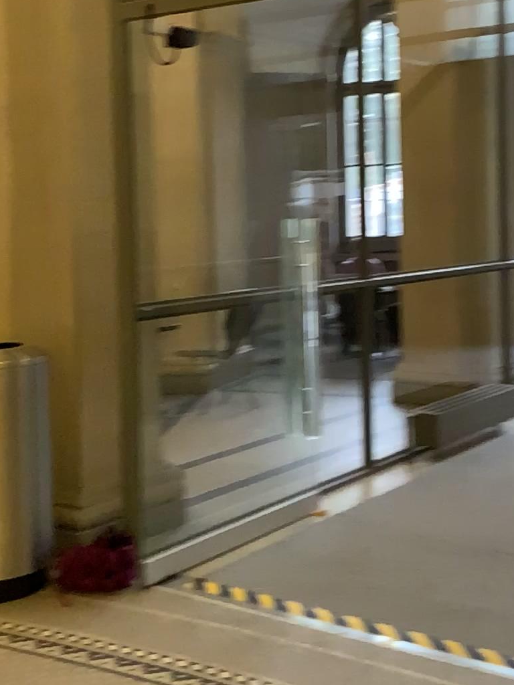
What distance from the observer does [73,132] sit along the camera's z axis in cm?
494

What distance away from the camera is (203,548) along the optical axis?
5081 millimetres

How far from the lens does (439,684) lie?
3576 millimetres

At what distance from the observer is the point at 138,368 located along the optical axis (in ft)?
15.7

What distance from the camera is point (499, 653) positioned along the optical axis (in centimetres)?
381

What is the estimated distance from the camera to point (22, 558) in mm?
4609

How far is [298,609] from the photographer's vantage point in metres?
4.29

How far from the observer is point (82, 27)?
491cm

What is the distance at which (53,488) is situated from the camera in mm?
5092
